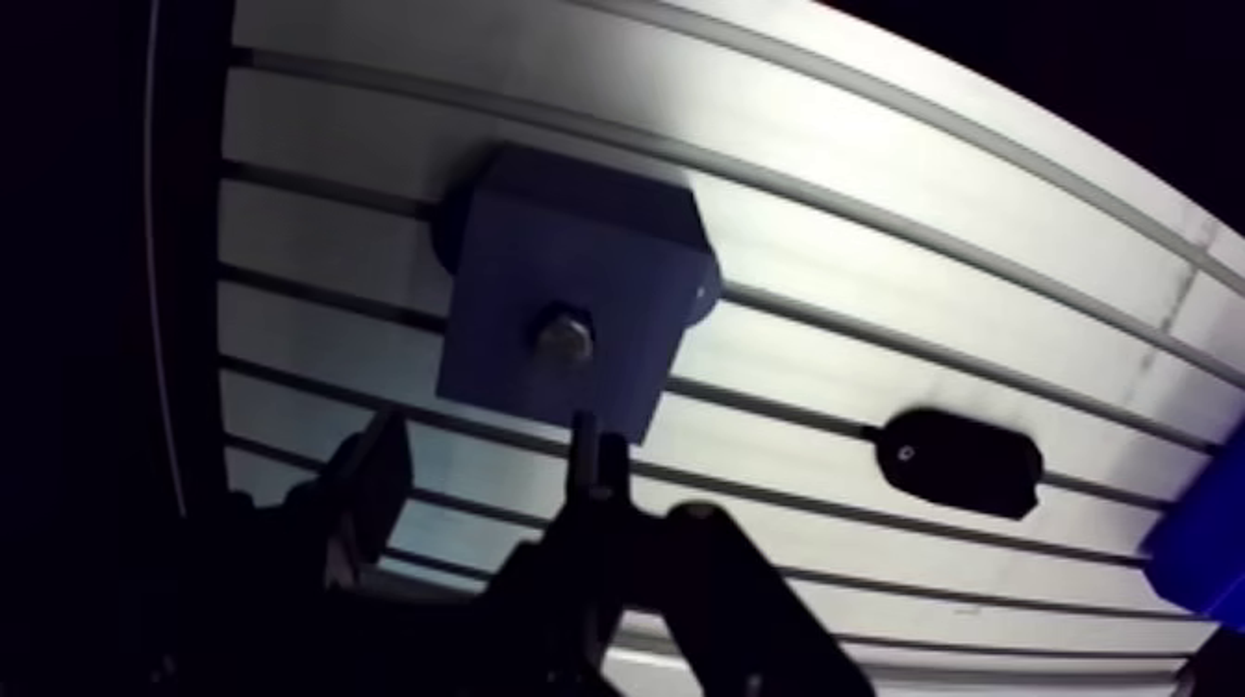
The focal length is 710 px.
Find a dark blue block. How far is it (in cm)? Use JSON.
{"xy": [586, 245], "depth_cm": 21.2}
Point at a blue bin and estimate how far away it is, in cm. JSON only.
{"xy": [1195, 568], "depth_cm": 32.9}
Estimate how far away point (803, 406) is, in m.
0.331
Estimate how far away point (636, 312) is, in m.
0.222
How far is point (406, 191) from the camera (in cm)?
27.4
